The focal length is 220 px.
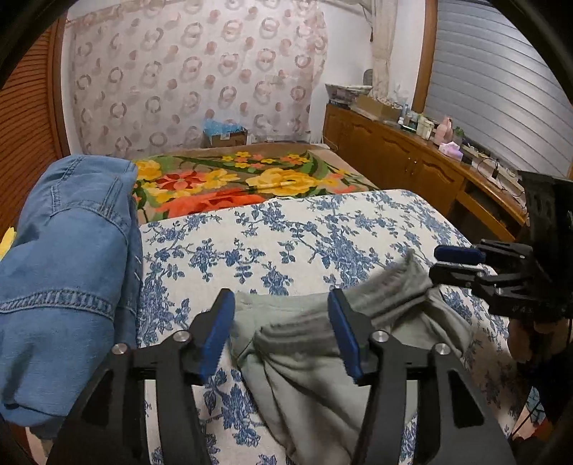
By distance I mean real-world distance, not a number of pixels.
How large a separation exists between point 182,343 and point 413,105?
2.172 metres

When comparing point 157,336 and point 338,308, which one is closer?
point 338,308

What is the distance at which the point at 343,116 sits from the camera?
1762 millimetres

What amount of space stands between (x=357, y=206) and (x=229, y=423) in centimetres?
34.0

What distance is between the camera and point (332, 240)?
0.917 ft

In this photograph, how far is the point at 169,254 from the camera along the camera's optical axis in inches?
9.24

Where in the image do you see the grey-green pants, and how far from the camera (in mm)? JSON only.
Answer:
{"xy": [304, 376], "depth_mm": 134}

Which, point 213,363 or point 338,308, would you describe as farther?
point 338,308

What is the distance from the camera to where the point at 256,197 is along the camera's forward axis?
2.728 ft

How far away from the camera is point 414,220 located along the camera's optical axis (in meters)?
0.342

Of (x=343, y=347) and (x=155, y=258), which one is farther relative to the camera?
(x=155, y=258)

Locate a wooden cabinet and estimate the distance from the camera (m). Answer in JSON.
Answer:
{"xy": [412, 167], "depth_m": 1.285}

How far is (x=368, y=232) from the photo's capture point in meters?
0.301

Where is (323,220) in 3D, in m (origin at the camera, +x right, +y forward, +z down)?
(0.061, 0.309, -0.029)

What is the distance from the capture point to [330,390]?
0.125 meters

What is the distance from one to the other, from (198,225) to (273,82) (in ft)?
6.259

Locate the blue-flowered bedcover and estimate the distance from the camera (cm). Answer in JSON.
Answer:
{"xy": [286, 228], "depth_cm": 28.8}

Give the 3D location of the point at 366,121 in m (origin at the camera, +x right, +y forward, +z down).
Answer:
(0.711, 1.551, -0.996)

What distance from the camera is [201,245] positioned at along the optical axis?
0.823 feet

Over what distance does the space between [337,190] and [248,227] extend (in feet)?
2.564
